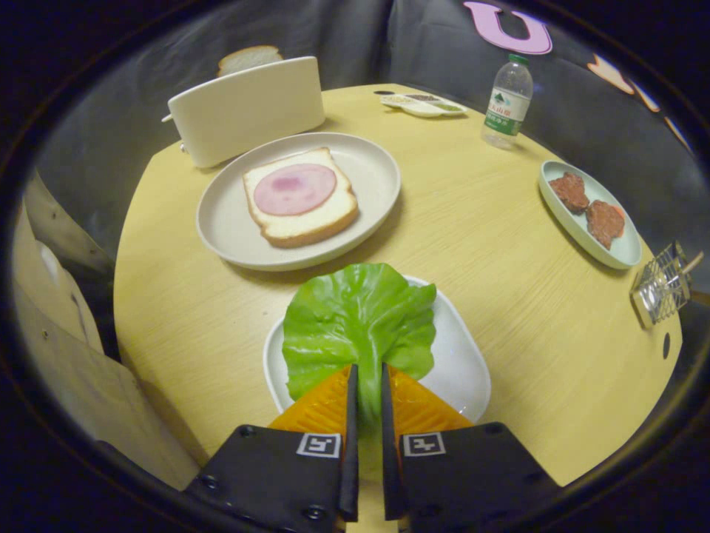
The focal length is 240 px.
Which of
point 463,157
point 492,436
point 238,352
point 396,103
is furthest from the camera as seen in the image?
point 396,103

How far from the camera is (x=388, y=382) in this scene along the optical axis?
0.378ft

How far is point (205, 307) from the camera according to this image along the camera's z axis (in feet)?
0.615

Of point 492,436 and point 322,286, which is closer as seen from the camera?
point 492,436

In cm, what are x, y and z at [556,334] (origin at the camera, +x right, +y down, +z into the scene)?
(18.4, 7.1, 15.7)

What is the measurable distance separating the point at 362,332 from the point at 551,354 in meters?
0.174

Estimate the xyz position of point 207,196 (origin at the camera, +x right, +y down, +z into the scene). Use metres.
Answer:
(-0.160, -0.087, 0.217)

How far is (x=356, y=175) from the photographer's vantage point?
0.244 m

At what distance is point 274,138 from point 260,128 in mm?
32

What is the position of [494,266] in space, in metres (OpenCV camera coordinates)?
(0.129, -0.001, 0.199)

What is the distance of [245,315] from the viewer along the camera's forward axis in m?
0.182

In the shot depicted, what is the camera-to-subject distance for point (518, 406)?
5.12 inches

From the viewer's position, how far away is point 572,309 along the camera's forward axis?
0.542ft

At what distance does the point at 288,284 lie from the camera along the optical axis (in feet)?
0.640

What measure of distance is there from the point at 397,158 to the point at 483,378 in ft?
0.985

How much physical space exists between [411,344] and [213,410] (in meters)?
0.175

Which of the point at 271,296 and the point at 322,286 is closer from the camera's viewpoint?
the point at 322,286

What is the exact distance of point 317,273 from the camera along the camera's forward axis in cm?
20.0

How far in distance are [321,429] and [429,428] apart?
44mm

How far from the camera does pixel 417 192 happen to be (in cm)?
25.3

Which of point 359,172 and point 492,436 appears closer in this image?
point 492,436

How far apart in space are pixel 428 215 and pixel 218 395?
0.896 feet

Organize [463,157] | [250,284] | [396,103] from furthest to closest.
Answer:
1. [396,103]
2. [463,157]
3. [250,284]
